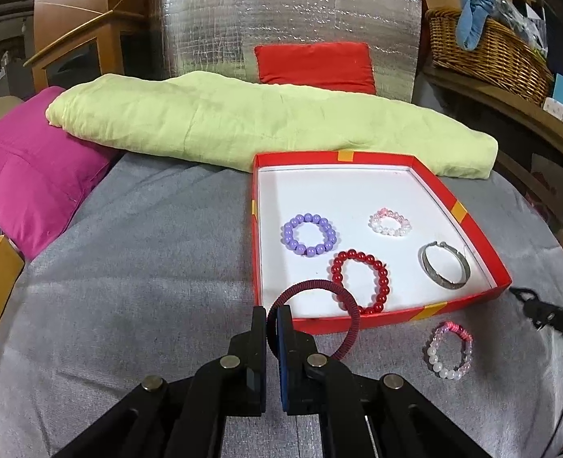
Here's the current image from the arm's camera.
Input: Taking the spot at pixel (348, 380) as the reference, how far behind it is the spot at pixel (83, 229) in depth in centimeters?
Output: Roughly 19.0cm farther from the camera.
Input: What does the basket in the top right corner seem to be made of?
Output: Woven wicker
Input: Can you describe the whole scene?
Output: A dark gripper holds a dark red ring-shaped item above a surface covered in grey cloth. Several bracelets lie in and beside a shallow white box with a red border. Behind it are a long pale green padded item, some cushions and a basket.
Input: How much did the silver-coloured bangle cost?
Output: Can't tell from the photo.
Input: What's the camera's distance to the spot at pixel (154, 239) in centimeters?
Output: The camera is 25.3cm from the spot at pixel (154, 239).
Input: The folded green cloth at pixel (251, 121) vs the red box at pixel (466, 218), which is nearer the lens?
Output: The red box sits closer.
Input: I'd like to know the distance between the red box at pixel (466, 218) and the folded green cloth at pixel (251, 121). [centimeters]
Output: 32.5cm or so.
